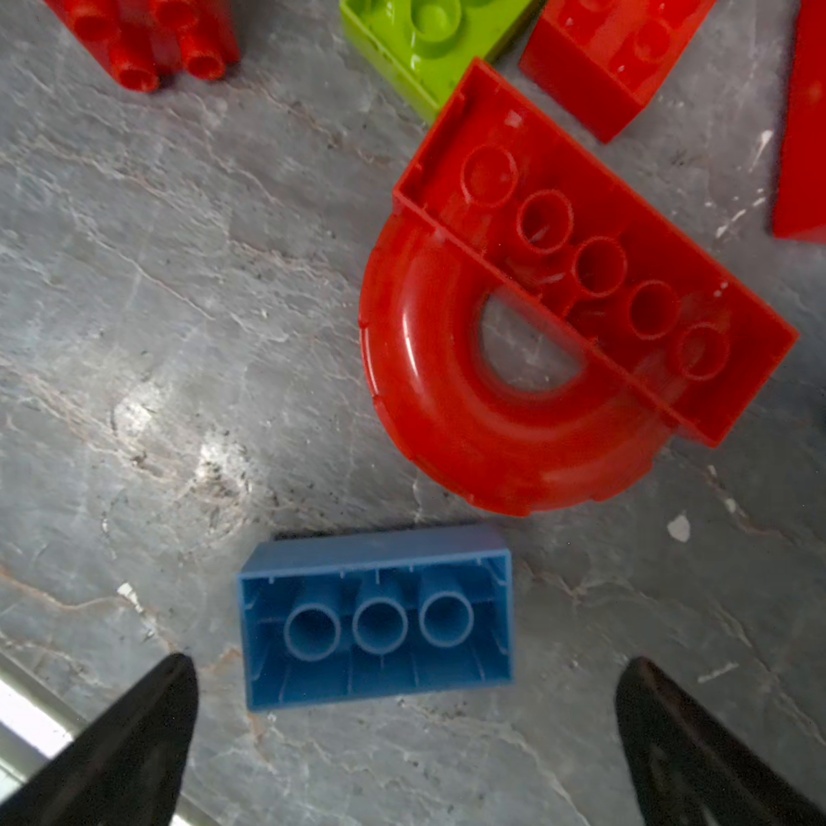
Prompt: How should the gripper move sideways to line up with the studs-up brick @ (147, 38): to the left or to the right?
Response: left

Prompt: Is the studs-up brick @ (147, 38) to the right of the green brick @ (422, 38) or to the left of it, in the image?
Response: left

Prompt: From the blue rectangular plastic brick @ (372, 615), which vertical direction in the image leads to the green brick @ (422, 38)? Say up or down.
Response: up

